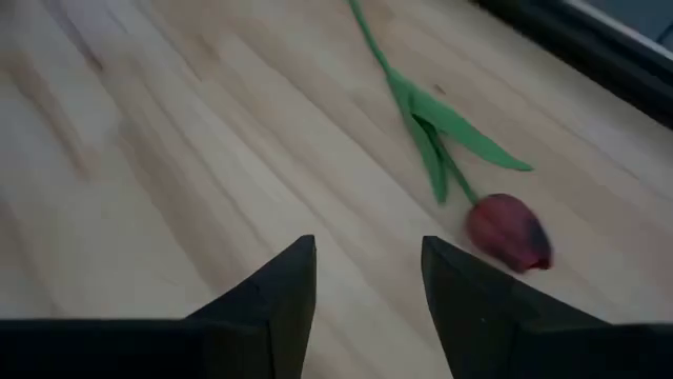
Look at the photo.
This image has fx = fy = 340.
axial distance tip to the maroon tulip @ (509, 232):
0.065 m
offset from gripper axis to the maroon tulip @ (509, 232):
right 0.079 m / down 0.027 m
